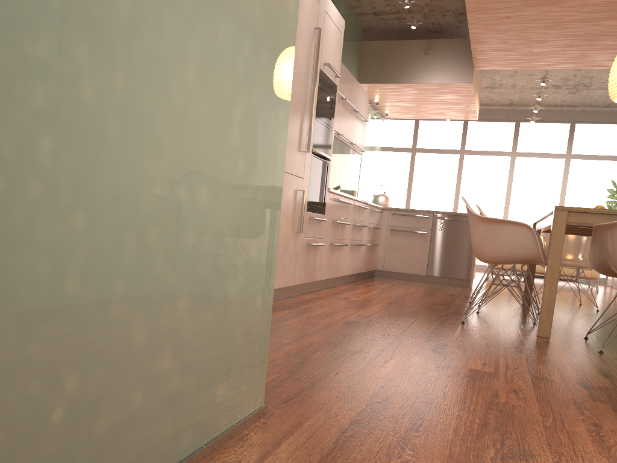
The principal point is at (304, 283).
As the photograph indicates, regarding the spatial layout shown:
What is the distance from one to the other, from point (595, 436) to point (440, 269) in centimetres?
508

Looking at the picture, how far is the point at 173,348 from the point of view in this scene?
1.03 meters

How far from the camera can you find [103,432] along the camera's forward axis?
863mm

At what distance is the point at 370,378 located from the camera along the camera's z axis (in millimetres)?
1986

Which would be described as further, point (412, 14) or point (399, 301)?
point (412, 14)

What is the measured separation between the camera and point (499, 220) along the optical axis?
3.42 meters

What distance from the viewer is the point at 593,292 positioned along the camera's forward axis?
7.75 metres

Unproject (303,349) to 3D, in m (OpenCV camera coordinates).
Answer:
(0.00, 0.29, 2.36)

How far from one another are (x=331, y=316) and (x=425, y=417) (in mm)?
1744

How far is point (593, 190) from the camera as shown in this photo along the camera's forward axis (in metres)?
10.5

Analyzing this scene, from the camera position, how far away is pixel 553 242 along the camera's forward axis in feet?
10.7

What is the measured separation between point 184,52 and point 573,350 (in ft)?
9.03

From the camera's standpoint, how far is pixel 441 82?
710 cm

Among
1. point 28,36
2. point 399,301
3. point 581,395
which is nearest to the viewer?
point 28,36

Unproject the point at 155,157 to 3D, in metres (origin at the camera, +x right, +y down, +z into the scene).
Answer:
(-0.25, -0.21, 0.90)

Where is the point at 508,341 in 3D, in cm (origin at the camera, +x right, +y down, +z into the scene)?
(117, 33, 305)

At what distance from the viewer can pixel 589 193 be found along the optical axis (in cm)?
1049

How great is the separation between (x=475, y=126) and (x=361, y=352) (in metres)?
10.0

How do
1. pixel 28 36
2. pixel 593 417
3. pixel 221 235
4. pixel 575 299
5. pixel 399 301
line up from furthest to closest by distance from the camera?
pixel 575 299, pixel 399 301, pixel 593 417, pixel 221 235, pixel 28 36

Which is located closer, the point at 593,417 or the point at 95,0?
the point at 95,0

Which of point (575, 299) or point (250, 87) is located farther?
point (575, 299)

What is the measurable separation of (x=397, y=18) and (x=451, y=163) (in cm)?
480

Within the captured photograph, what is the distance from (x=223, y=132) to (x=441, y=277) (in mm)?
5784
